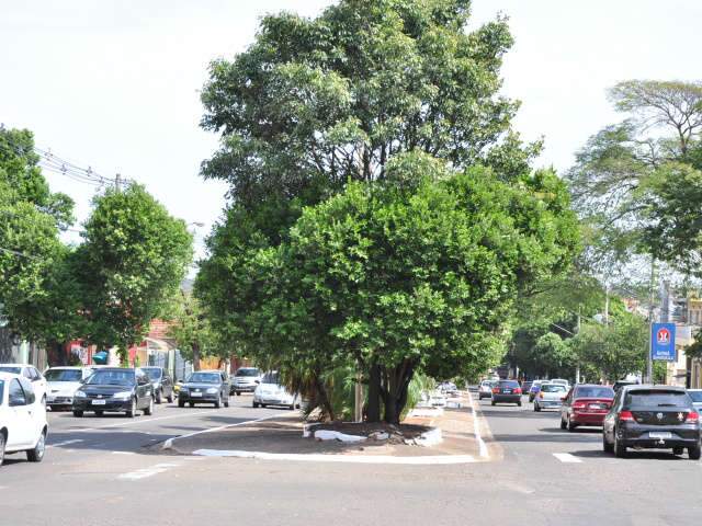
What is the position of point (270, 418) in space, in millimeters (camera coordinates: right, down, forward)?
(-2671, 5143, 39188)

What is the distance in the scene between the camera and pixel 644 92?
55.1m

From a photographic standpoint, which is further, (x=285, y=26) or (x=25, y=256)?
(x=25, y=256)

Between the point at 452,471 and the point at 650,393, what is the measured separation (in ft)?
21.6

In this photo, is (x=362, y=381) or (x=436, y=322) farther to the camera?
(x=362, y=381)

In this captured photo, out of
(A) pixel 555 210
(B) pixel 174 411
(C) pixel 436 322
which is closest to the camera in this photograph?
(C) pixel 436 322

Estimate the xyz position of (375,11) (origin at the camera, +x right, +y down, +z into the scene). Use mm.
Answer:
(528, -5384, 25297)

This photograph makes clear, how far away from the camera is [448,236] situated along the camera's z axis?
2309 cm

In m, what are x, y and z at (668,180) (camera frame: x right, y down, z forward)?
(9.25, -2.41, 34.44)

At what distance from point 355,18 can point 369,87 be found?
71.9 inches

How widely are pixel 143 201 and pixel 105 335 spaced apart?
20.9 feet

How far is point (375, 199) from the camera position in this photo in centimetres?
2408

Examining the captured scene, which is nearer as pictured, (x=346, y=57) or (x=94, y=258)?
(x=346, y=57)

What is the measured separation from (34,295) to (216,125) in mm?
25513

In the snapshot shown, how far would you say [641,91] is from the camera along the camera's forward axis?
5516cm

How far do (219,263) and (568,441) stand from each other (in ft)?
40.2

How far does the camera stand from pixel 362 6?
1001 inches

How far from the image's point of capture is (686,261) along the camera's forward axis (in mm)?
35812

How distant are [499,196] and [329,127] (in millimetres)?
3896

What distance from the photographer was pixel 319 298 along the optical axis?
23625 millimetres

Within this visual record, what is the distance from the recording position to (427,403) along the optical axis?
172ft

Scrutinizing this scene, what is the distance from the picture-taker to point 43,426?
20594 millimetres

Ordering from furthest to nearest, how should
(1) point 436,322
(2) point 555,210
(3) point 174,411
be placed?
1. (3) point 174,411
2. (2) point 555,210
3. (1) point 436,322
